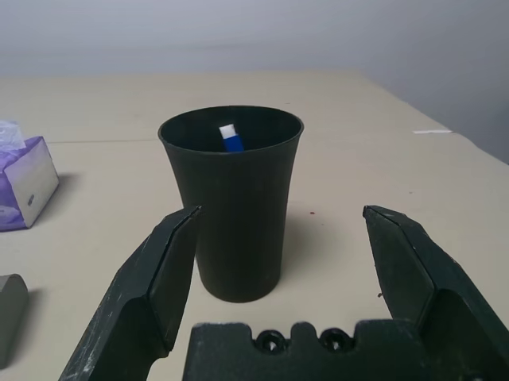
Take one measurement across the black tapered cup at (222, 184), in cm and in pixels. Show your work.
True size ≈ 13.0 cm
Endpoints: (206, 289), (234, 106)
Apparent size = √((234 − 206)² + (289 − 106)²) = 185 px
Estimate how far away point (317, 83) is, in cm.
79.9
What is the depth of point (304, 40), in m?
1.155
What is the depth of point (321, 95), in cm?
69.7
